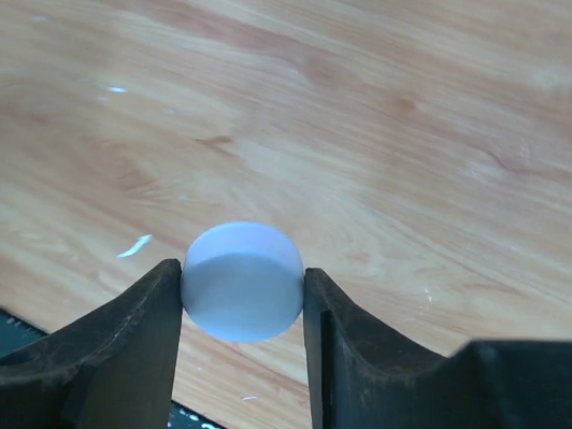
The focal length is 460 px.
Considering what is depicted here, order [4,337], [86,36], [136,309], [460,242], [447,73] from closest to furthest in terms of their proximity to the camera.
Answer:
[136,309]
[447,73]
[460,242]
[86,36]
[4,337]

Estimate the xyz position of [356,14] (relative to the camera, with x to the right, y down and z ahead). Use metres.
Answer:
(0.036, -0.102, 0.238)

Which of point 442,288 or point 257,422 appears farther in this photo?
point 257,422

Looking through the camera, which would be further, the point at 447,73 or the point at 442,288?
the point at 442,288

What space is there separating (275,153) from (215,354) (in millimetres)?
152

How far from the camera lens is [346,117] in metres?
0.254

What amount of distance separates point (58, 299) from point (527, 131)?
1.111 feet

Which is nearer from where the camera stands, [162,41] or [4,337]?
[162,41]

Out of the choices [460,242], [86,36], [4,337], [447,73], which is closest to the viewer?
[447,73]

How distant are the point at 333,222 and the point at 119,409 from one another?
0.199 m

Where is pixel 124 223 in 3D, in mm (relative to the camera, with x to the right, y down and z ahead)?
(-112, 6, 314)

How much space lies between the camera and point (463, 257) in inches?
10.19

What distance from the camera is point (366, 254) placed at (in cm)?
27.3

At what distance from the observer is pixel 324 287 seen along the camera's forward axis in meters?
0.119

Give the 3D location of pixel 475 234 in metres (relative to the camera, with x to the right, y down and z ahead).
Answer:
(0.102, 0.011, 0.254)

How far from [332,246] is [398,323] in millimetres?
61

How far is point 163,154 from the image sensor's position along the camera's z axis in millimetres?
291

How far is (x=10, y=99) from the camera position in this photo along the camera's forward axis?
12.27 inches

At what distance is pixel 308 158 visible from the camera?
0.267m

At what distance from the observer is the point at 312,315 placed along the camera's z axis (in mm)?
123

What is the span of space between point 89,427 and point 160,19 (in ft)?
0.815

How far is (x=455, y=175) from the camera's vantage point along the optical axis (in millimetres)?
248
